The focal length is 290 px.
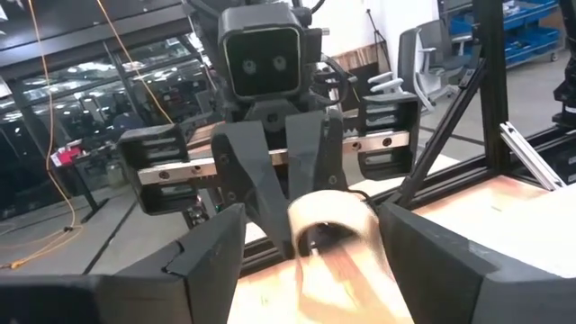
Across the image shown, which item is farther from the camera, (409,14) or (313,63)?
(409,14)

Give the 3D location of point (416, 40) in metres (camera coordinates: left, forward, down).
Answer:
(-1.009, 2.308, -0.994)

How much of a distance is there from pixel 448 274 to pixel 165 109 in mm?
4726

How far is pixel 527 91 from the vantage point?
3079 millimetres

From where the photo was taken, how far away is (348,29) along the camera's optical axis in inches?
164.97

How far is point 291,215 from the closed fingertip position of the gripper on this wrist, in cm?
1.2

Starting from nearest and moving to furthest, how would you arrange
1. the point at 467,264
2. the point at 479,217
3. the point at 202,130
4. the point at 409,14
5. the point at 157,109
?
the point at 467,264 → the point at 479,217 → the point at 202,130 → the point at 409,14 → the point at 157,109

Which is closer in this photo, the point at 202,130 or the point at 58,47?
the point at 202,130

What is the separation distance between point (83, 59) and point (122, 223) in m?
2.413

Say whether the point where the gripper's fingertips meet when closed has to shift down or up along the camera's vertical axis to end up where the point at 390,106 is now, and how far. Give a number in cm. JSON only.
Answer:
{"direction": "up", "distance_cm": 5.6}

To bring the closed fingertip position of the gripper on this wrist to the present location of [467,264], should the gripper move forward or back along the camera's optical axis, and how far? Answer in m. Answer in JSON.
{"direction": "back", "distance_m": 0.047}

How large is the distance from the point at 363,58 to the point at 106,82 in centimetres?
373.0

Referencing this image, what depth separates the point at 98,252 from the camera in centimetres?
282.4

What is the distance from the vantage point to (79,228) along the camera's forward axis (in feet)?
11.905

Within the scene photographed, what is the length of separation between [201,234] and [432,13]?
15.195 ft

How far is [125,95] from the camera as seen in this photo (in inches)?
164.93

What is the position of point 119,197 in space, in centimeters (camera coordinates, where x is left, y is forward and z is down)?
(259.1, 439.6, 50.0)

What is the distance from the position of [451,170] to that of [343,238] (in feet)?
0.901

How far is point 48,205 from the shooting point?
4.289 meters

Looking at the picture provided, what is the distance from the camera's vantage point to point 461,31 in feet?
13.458

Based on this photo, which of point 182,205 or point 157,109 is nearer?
point 182,205

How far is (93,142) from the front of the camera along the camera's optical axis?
392.8 cm

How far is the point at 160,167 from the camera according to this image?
17.6cm

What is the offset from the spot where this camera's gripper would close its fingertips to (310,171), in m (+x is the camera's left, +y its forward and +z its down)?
(0.000, 0.034, -0.016)

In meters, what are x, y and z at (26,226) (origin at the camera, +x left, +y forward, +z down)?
(3.906, 4.275, 0.915)

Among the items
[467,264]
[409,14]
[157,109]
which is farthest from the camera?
[157,109]

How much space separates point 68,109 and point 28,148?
0.766 metres
